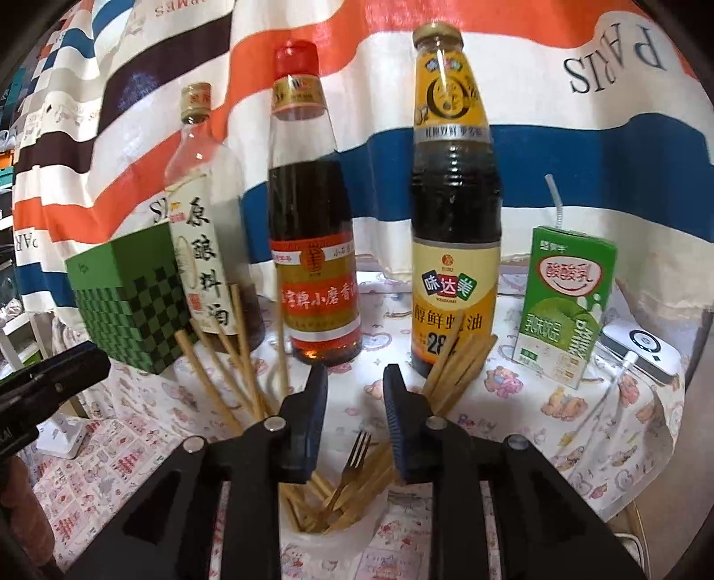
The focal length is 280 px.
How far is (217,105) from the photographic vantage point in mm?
227

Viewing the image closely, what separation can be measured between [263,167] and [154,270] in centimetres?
13.7

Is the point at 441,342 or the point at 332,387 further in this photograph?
the point at 332,387

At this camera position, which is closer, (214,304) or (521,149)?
(521,149)

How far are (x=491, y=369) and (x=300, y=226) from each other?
0.575 ft

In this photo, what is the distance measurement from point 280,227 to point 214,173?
7.8 cm

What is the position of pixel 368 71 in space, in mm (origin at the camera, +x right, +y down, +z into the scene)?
(10, -162, 141)

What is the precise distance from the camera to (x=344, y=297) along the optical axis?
0.653 feet

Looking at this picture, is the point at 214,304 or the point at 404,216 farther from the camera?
the point at 214,304

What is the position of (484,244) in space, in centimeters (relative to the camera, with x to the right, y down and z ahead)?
(7.3, -3.2, 14.0)

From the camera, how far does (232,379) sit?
211mm

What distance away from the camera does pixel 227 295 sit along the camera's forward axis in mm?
211

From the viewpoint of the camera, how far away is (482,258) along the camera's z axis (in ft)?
0.466

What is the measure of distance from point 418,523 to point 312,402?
0.719ft

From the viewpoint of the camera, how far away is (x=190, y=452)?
0.060 meters

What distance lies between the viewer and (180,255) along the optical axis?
8.09 inches

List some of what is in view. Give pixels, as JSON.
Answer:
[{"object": "fork", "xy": [350, 464]}]

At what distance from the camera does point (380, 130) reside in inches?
6.32
